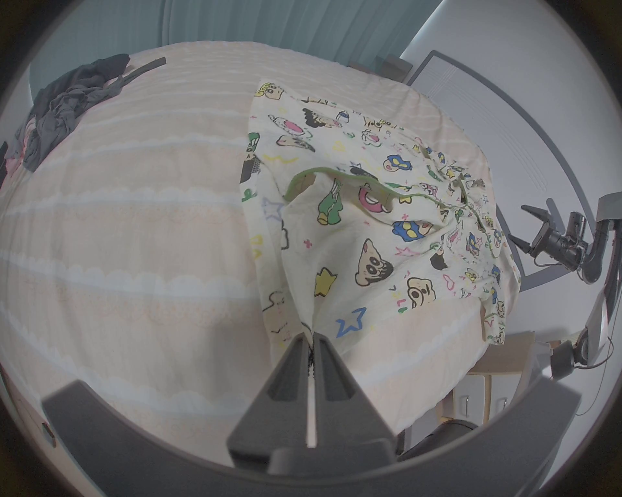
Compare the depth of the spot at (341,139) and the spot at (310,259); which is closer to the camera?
The spot at (310,259).
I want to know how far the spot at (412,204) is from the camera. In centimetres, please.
17.2 centimeters.
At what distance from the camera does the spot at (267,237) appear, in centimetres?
12.3 centimeters.
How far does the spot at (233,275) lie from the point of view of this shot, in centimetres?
10.8 centimeters.
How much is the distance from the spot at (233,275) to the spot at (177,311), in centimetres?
4.5 centimeters.
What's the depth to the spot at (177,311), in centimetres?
8.8 centimeters.
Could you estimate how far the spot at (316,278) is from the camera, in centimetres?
12.1 centimeters.
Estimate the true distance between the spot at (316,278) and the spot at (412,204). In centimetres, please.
14.4 centimeters.
